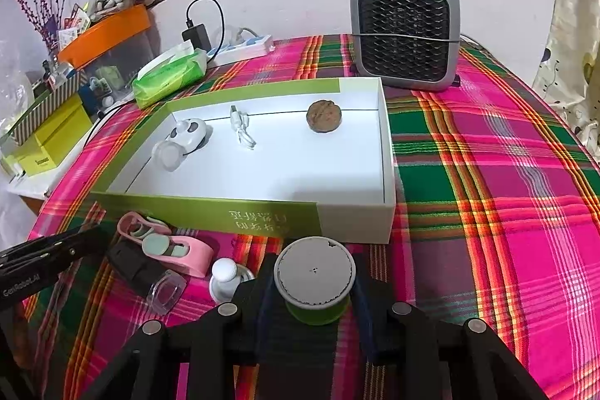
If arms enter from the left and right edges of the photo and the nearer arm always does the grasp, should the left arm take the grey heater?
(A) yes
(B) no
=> B
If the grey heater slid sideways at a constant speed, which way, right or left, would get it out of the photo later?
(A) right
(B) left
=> B
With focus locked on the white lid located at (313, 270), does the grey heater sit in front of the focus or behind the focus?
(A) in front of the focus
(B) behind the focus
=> B
